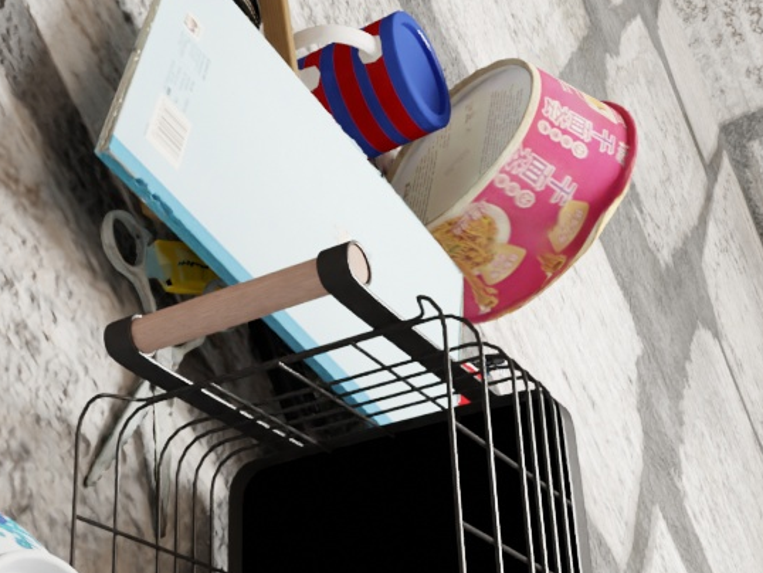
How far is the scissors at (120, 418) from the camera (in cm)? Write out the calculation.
Opposite edges: (112, 210), (93, 487)
Actual size parallel to the image plane: about 12.4 cm
Apparent size = sqrt((112 - 93)^2 + (487 - 210)^2) = 278 px
Focal length: about 1300 px
Distance = focal length * actual size / apparent size = 1300 * 12.4 / 278 = 58.0 cm
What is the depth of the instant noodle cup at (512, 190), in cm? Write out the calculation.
Opposite edges: (629, 112), (465, 313)
Actual size parallel to the image plane: about 16.8 cm
Apparent size = sqrt((629 - 465)^2 + (313 - 112)^2) = 259 px
Distance = focal length * actual size / apparent size = 1300 * 16.8 / 259 = 84.3 cm
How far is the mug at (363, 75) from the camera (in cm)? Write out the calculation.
Opposite edges: (326, 25), (381, 155)
Actual size parallel to the image plane: about 8.6 cm
Apparent size = sqrt((381 - 326)^2 + (155 - 25)^2) = 141 px
Distance = focal length * actual size / apparent size = 1300 * 8.6 / 141 = 79.3 cm
